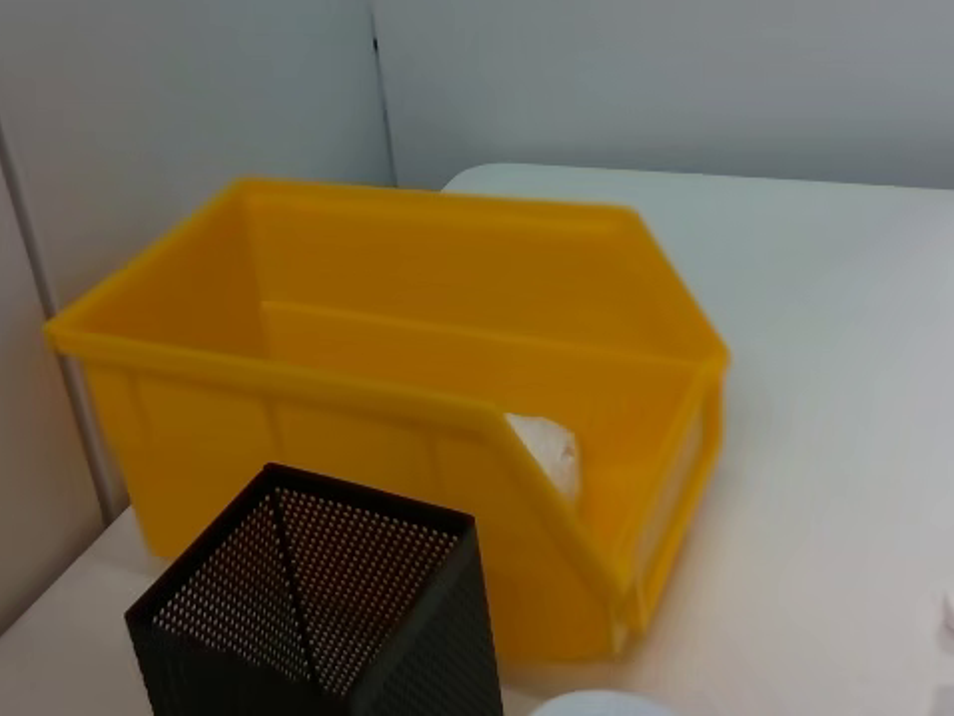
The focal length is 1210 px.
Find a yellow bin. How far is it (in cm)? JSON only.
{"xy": [330, 328], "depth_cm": 54.8}
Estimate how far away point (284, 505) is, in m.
0.376
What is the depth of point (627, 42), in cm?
76.6
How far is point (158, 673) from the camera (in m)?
0.325
